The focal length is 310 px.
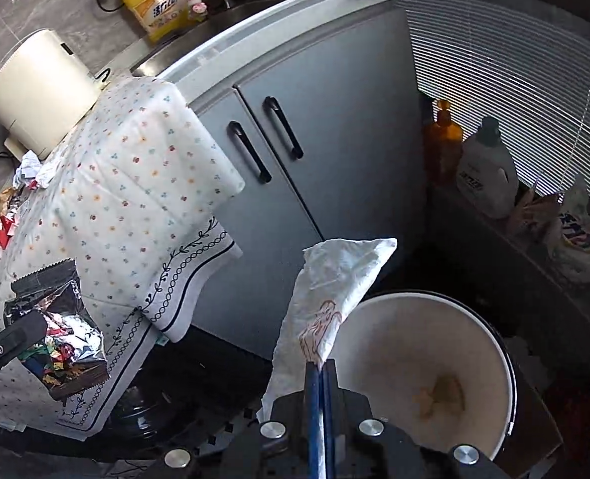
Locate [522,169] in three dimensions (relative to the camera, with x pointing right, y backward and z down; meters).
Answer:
(0.511, -0.557, -0.185)

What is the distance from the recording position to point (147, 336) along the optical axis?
0.511m

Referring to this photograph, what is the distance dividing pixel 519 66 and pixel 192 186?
61.6cm

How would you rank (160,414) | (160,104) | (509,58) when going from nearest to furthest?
(160,104), (509,58), (160,414)

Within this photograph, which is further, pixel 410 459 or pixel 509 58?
pixel 509 58

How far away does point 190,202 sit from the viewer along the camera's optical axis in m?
0.396

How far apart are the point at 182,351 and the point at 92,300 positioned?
30.7 centimetres

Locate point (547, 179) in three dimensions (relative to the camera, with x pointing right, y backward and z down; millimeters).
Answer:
(548, -507, -162)

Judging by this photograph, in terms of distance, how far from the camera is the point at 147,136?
321 millimetres

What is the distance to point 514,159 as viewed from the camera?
56.1cm

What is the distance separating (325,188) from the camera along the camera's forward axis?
58.2cm

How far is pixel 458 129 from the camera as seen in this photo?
61.8 cm

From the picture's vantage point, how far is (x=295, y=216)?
58.3 centimetres

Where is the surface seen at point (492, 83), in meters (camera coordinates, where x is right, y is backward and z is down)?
(0.401, -0.493, -0.352)

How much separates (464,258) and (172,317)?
0.811 m

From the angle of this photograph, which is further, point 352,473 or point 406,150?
point 406,150

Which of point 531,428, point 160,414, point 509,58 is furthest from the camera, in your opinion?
point 160,414

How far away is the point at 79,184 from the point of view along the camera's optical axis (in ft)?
0.986

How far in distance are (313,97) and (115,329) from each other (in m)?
0.474

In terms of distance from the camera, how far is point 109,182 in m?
0.319

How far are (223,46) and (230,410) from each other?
104.6 cm

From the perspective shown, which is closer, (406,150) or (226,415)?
(406,150)

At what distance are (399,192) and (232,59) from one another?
52.2 cm
